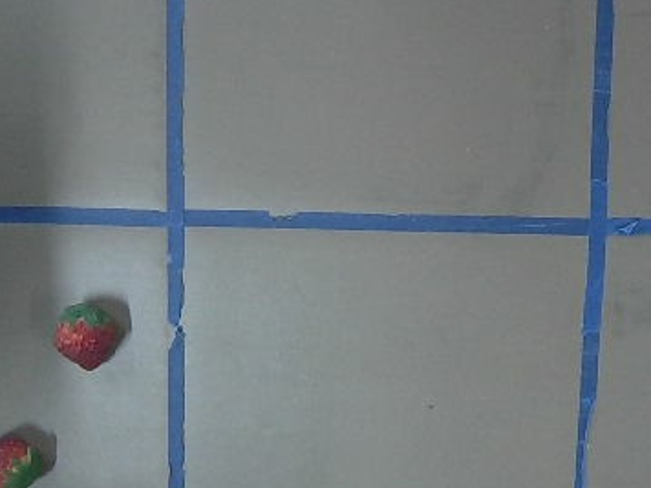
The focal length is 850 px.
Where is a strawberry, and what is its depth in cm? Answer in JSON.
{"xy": [86, 339], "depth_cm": 47.0}
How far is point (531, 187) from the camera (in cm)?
48.2
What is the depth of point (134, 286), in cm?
49.4
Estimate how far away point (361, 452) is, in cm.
50.3
